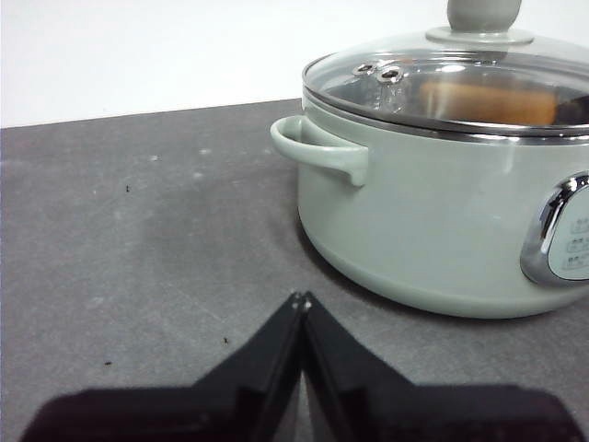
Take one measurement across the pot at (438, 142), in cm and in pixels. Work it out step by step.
Physical size ≈ 18.7 cm
Opposite edges: (429, 30), (429, 309)
Apparent size = 309 − 30 = 279 px
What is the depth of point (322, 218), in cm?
29.6
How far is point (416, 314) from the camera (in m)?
0.29
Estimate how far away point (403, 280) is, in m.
0.26
